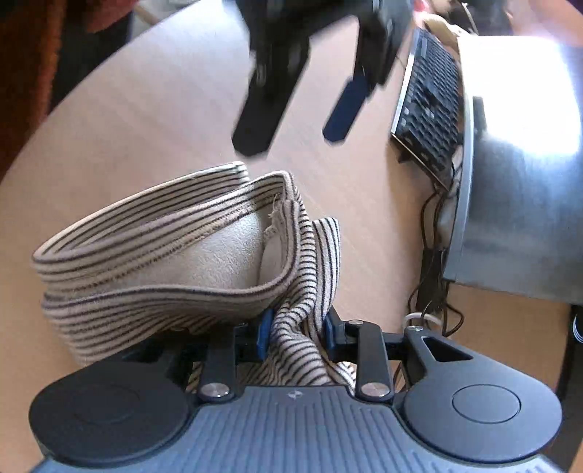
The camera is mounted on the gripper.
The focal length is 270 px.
Q1. Find the black keyboard and give the pixel.
A1. x=430, y=106

Q2. what's the real distance pixel x=289, y=148 to pixel x=374, y=112
Give it in cm.
A2. 15.4 cm.

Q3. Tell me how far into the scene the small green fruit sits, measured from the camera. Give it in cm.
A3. Small green fruit not visible.

Q4. Is pixel x=368, y=382 less than 10 cm out from the lens? Answer yes or no.
A4. Yes.

